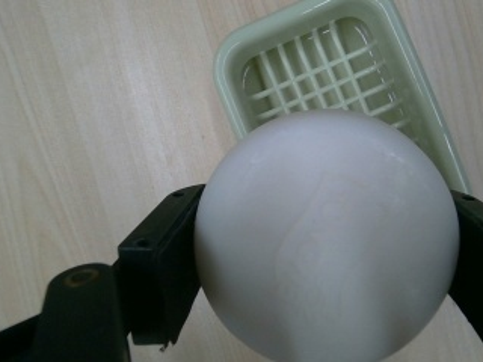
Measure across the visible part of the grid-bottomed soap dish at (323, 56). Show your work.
Actual size ≈ 9.4 cm
Edges: (220, 47), (433, 97)
Size in the image = √((433 − 220)² + (97 − 47)²) = 219 px
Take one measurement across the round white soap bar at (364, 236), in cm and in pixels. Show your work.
Actual size ≈ 5.9 cm
Edges: (195, 236), (458, 236)
Size in the image = 458 − 195 = 263 px
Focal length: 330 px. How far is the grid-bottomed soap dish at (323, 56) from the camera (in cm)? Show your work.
Distance from the camera = focal length × actual size / size in the image = 330 × 9.4 / 219 = 14.2 cm
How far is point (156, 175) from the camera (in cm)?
17.9
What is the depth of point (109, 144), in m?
0.179
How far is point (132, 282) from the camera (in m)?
0.065
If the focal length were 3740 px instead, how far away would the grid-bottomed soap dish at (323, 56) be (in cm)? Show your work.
Distance from the camera = focal length × actual size / size in the image = 3740 × 9.4 / 219 = 160.5 cm
